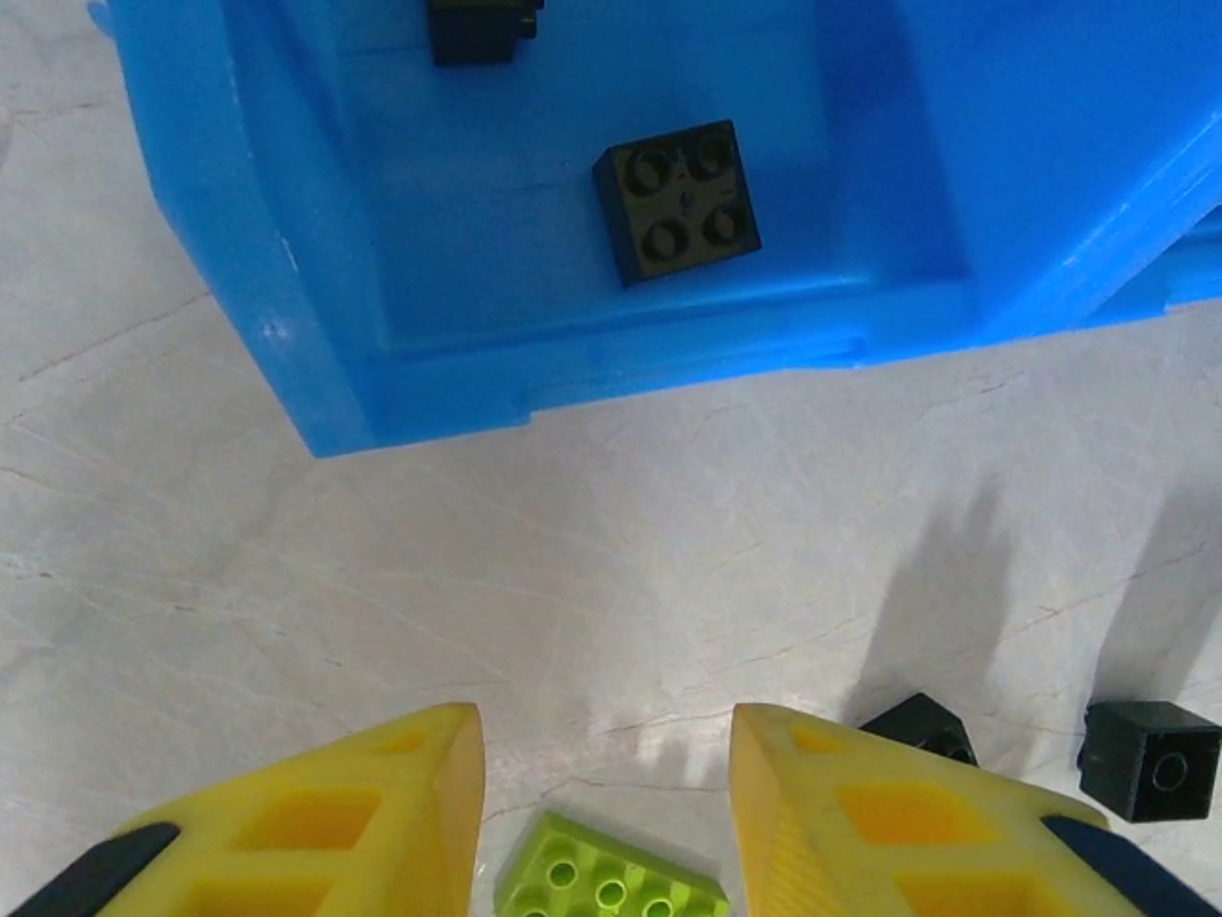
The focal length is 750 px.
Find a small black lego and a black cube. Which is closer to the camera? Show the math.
Small black lego: pixel (673, 190), depth ≈ 17.9 cm
Black cube: pixel (1148, 759), depth ≈ 23.3 cm
Compare the depths: 17.9 < 23.3
Closer: small black lego
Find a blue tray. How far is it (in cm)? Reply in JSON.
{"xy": [978, 170], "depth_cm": 15.2}
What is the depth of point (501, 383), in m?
0.143
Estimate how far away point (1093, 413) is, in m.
0.239
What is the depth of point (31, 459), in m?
0.176
